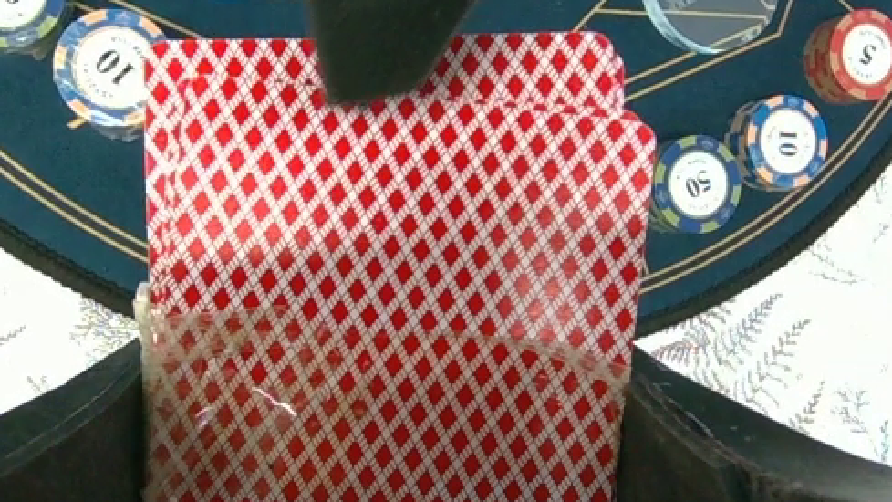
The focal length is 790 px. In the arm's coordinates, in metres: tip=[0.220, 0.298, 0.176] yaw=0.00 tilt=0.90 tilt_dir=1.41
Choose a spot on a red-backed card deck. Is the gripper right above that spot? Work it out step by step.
Red-backed card deck: at (416, 223)
Spot straight below the gripper: (378, 328)
Gap right in the picture ~ -0.004 m
Gap up in the picture ~ 0.019 m
Picture right, in the arm's axes = (cos(yaw), sin(yaw)) = (cos(0.00), sin(0.00)) = (1.000, 0.000)
Picture up, in the arm's axes = (-sin(yaw), cos(yaw)) = (0.000, 1.000)
Move = gap right * picture right + gap up * picture up = -0.004 * (1.000, 0.000) + 0.019 * (0.000, 1.000) = (-0.004, 0.019) m
New position = tip + move = (0.220, 0.298) + (-0.004, 0.019) = (0.216, 0.317) m
Distance to move = sqrt((-0.004)**2 + 0.019**2) = 0.019 m
Lined up (within 0.02 m)? 0.019 < 0.02, so yes
